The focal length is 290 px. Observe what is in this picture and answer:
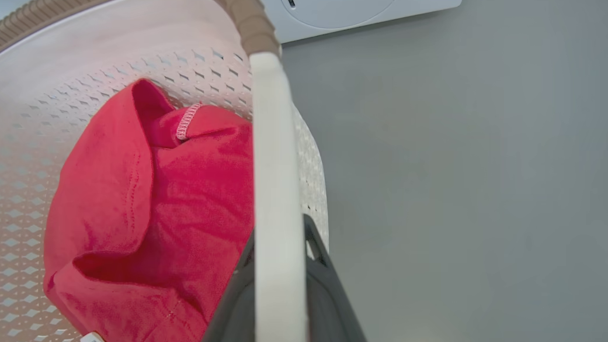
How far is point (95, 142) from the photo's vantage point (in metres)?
0.158

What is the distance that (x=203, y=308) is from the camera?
0.507 ft

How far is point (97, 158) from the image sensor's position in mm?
157

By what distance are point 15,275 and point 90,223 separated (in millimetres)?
94

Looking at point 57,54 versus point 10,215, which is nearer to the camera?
point 57,54

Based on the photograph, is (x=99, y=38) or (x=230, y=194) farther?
(x=230, y=194)

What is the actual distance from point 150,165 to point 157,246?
48mm

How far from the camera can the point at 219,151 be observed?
15.1 cm

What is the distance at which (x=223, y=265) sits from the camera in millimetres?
157

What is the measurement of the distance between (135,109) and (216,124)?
4.5cm

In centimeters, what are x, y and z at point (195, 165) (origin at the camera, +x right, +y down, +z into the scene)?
(-6.0, -0.3, 15.3)

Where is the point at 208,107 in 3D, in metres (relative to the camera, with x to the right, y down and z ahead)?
(-0.053, -0.035, 0.154)

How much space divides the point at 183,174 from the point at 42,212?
13.4cm

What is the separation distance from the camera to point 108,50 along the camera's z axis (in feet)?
0.410

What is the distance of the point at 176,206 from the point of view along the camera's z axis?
0.517ft

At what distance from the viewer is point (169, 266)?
0.159 metres

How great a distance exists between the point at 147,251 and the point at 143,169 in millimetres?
48

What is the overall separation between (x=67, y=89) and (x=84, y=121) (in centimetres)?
3.0

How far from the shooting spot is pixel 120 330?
0.494 feet

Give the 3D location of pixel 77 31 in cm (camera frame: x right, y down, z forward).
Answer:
(-9.6, -6.0, 11.1)

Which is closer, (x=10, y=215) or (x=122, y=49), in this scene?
(x=122, y=49)
